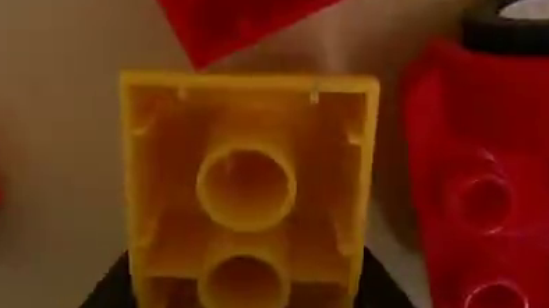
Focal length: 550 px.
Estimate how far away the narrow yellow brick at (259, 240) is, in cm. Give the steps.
Physical size ≈ 3.1 cm
Endpoints: (128, 240), (364, 240)
Size in pixels = 364 - 128 = 236 px
Depth = focal length * physical size / size in pixels = 550 * 3.1 / 236 = 7.2 cm
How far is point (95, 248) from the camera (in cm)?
10.5
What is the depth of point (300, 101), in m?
0.07
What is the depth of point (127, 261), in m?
0.09
